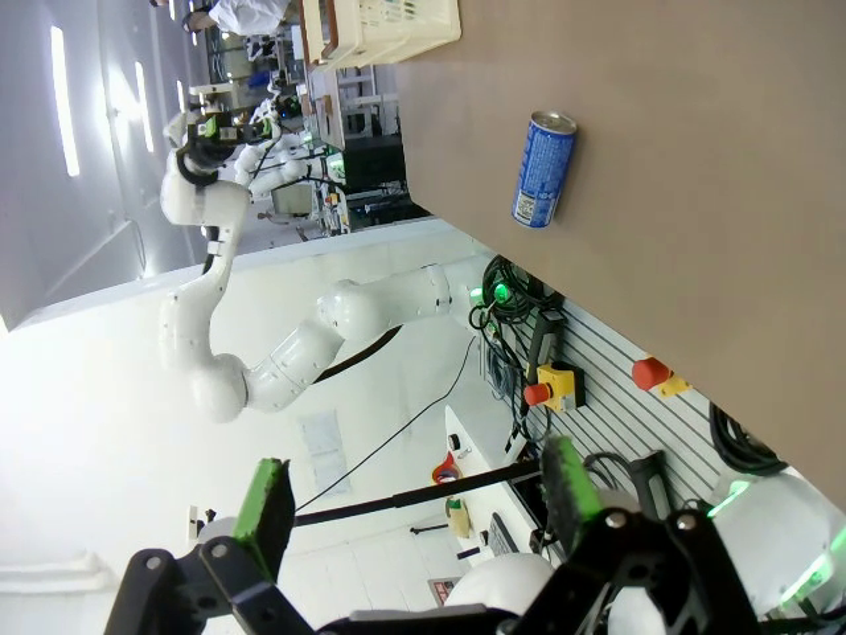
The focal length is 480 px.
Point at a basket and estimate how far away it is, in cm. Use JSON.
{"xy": [384, 27], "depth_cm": 60.6}
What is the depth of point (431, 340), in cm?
219.7
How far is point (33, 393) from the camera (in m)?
1.689
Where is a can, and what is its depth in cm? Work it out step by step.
Location: (543, 168)
Edges: (521, 165), (567, 174)
Size in pixels = √((567 − 521)² + (174 − 165)²) = 47 px
Actual size ≈ 5.2 cm
Distance = focal length × actual size ÷ size in pixels = 480 × 5.2 ÷ 47 = 53.1 cm
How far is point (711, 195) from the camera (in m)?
0.325
